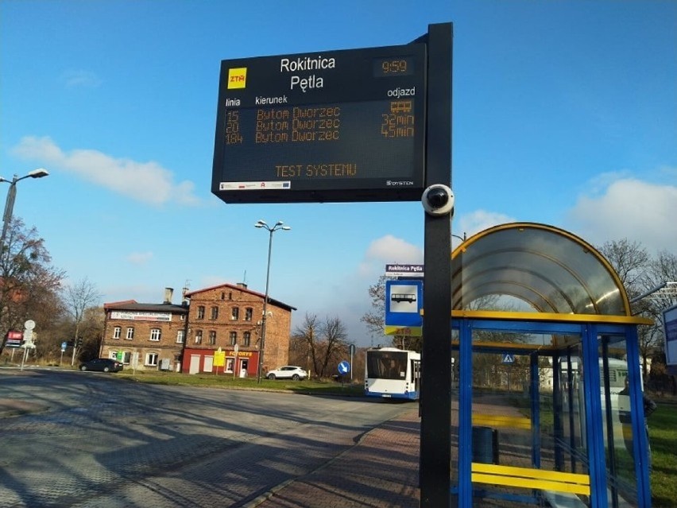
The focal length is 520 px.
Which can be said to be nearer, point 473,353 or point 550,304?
point 473,353

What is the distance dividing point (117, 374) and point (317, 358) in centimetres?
2538

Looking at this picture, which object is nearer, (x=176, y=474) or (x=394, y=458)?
(x=176, y=474)

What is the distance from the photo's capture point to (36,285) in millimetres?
46094

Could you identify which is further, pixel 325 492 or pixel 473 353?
pixel 325 492

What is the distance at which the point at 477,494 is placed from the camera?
6.22 m

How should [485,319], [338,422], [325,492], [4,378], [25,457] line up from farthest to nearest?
[4,378], [338,422], [25,457], [325,492], [485,319]

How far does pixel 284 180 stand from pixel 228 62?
194cm

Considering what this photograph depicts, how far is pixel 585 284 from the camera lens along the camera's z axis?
21.8 feet

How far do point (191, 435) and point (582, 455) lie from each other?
30.4ft

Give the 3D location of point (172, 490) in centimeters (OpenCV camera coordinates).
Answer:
(-240, 342, 749)

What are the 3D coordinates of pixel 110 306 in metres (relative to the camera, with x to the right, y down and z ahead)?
(-27.12, 6.25, 61.69)

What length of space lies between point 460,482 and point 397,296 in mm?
4957

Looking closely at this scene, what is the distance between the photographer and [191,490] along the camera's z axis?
24.5 ft

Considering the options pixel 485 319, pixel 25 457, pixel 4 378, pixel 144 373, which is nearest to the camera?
pixel 485 319

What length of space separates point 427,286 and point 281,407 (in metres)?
18.3

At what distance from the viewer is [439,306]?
193 inches

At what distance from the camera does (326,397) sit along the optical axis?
99.9ft

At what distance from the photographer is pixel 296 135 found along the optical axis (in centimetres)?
636

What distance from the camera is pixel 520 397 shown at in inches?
299

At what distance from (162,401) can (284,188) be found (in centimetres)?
1749

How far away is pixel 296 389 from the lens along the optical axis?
34031 mm

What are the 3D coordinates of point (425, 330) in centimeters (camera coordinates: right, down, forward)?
(81, 71, 484)
